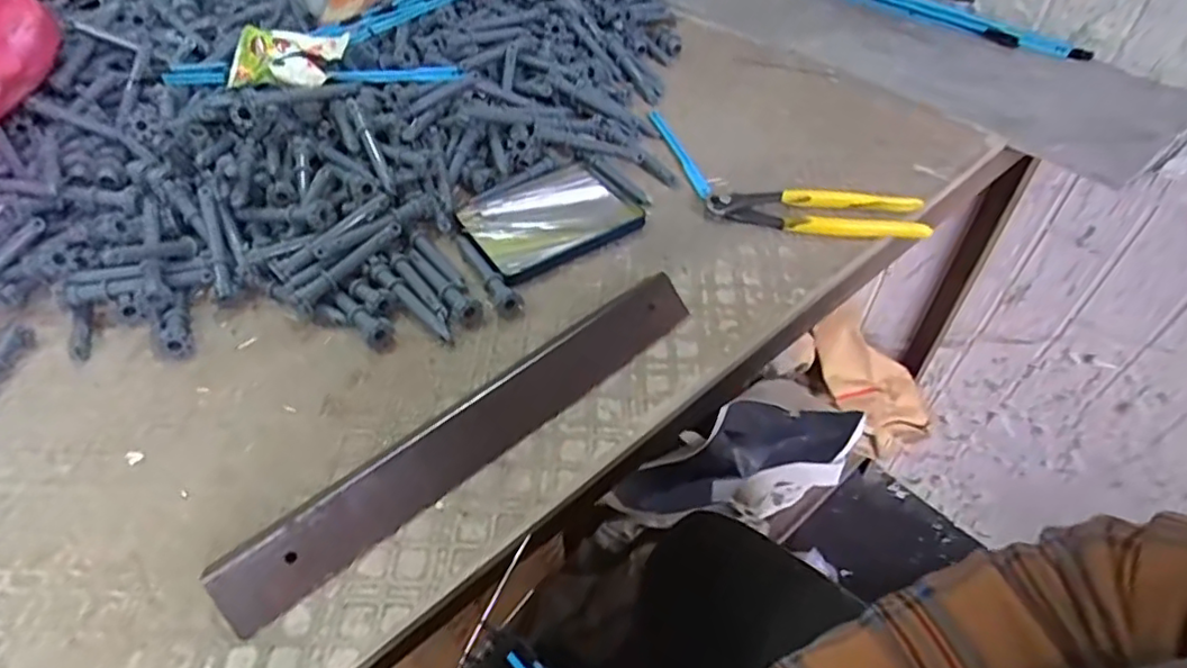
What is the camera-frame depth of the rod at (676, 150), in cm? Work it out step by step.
Edge pixels: (653, 110), (709, 199)
Actual span across the view ≈ 9.4 cm
Span in pixels = √((709 − 653)² + (199 − 110)²) = 105 px
Focal length ≈ 660 px
Distance = focal length × actual span / span in pixels = 660 × 9.4 / 105 = 59.1 cm
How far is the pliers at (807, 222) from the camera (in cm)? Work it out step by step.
Edge pixels: (705, 205), (927, 225)
Actual span across the view ≈ 17.6 cm
Span in pixels = √((927 − 705)² + (225 − 205)²) = 223 px
Distance = focal length × actual span / span in pixels = 660 × 17.6 / 223 = 52.1 cm
